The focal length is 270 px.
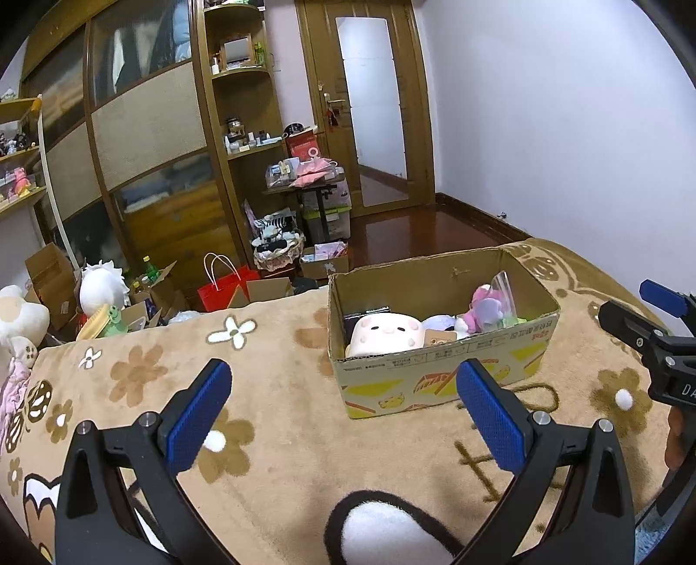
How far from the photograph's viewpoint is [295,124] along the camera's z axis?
4.919 ft

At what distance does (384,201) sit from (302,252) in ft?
3.48

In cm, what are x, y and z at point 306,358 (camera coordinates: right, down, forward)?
(-5.5, 10.5, 36.8)

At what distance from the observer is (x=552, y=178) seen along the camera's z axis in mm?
1000

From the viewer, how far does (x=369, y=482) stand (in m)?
0.21

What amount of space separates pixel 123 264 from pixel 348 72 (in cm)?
200.4

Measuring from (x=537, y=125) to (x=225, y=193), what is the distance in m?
1.65

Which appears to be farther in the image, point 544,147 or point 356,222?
point 356,222

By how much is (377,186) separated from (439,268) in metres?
1.87

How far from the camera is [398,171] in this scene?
6.579 ft

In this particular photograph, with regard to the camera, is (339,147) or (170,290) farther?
(339,147)

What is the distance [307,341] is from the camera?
1.295ft

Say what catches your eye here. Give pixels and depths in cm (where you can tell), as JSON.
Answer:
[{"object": "white plush", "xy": [102, 289]}, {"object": "tan flower-patterned blanket", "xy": [270, 374], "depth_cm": 35.0}, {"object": "red paper bag", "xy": [220, 292], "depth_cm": 86.5}, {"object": "cardboard box", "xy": [444, 348], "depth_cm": 21.5}]

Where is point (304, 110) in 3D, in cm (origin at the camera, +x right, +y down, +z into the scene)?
(-27.4, -119.3, 154.9)

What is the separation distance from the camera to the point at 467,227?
5.745 feet

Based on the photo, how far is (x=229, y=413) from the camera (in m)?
0.30

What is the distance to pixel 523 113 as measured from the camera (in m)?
0.99

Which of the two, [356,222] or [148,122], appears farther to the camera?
[356,222]
